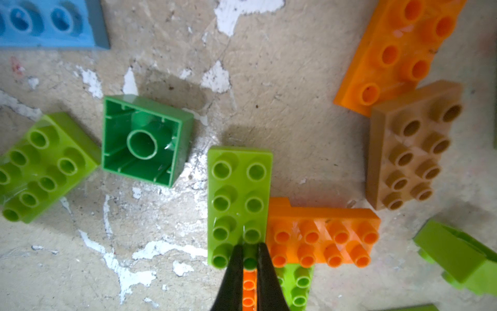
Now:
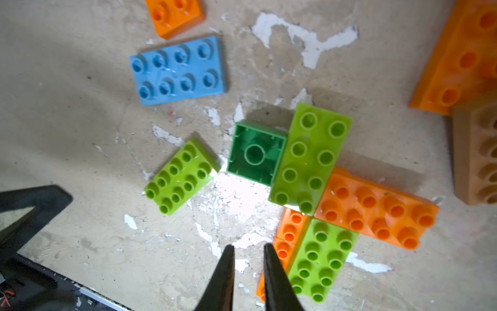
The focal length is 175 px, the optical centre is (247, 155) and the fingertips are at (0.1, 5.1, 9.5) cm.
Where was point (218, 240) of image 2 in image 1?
[113, 250]
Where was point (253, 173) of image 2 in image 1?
[145, 170]
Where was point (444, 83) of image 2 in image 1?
[366, 79]
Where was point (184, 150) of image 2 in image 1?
[34, 130]
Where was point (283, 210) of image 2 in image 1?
[196, 213]
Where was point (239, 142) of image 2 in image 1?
[119, 126]
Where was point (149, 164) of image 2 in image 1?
out of view
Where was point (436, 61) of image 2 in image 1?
[361, 52]
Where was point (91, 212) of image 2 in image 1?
out of view
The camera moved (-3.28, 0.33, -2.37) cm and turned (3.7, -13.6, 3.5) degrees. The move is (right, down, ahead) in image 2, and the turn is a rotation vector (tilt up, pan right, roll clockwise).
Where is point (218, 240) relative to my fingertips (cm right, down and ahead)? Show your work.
Same point in image 1: (113, 250)
Lens distortion: small
Corrected for the turn = (113, 250) rotated by (-3.7, 13.6, -3.5) degrees = (172, 257)
Shift in x = 172 - 218 = -46 px
Pixels from centre = 172 - 247 = -75 px
Depth = (focal length · move right - pixels from centre · move ahead) / shift = (175 · (-3.28) - (-75) · (-2.37)) / (-46) = (-574 - 177.75) / (-46) = -751.75 / (-46) = 16.3 cm
Right of the camera ≈ -2.7 cm
Down from the camera ≈ 7.4 cm
From the fingertips = (right, down, depth) - fingertips = (-2.7, 7.4, 16.3) - (0.1, 5.1, 9.5) = (-2.8, 2.3, 6.8) cm
Is that point where the fingertips would close? no
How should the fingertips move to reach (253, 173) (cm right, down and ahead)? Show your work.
Same point in image 1: (145, 170)
Lens distortion: small
Corrected for the turn = (145, 170) rotated by (-3.7, 13.6, -3.5) degrees = (195, 184)
Shift in x = 195 - 253 = -58 px
Pixels from centre = 195 - 247 = -52 px
Depth = (focal length · move right - pixels from centre · move ahead) / shift = (175 · (-3.28) - (-52) · (-2.37)) / (-58) = (-574 - 123.24) / (-58) = -697.24 / (-58) = 12.0 cm
Right of the camera = (x - centre x) · depth / focal length = (253 - 247) · 12.0 / 175 = 0.4 cm
Down from the camera = (y - centre y) · depth / focal length = (173 - 155) · 12.0 / 175 = 1.2 cm
From the fingertips = (right, down, depth) - fingertips = (0.4, 1.2, 12.0) - (0.1, 5.1, 9.5) = (0.3, -3.9, 2.5) cm
Is that point where the fingertips would close? no
